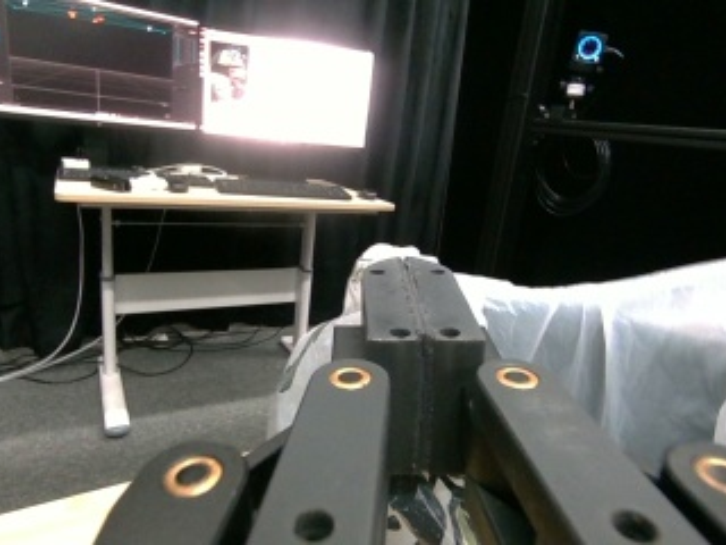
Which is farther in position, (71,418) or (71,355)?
(71,355)

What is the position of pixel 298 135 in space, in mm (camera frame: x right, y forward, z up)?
(-235, 1779, 497)

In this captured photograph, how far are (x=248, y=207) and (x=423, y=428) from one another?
1435mm

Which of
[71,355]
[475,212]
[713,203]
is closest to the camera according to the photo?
[713,203]

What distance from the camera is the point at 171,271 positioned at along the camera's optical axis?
193.7 cm

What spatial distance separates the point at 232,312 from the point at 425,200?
1.104 m

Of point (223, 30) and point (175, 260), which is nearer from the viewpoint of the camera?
point (223, 30)

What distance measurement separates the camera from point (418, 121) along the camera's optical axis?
7.722 ft

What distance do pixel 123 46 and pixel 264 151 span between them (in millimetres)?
615

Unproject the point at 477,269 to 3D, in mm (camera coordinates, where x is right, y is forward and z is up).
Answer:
(353, 1530, 11)

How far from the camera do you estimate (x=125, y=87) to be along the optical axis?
1529 millimetres

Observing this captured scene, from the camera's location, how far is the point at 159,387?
1729 mm

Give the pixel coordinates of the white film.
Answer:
(643, 341)

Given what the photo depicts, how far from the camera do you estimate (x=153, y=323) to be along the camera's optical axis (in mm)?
2066

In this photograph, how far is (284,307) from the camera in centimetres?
226.9

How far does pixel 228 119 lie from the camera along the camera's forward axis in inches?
67.27

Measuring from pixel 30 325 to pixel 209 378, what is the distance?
0.691 meters

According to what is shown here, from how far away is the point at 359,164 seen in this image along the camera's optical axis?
218.7cm
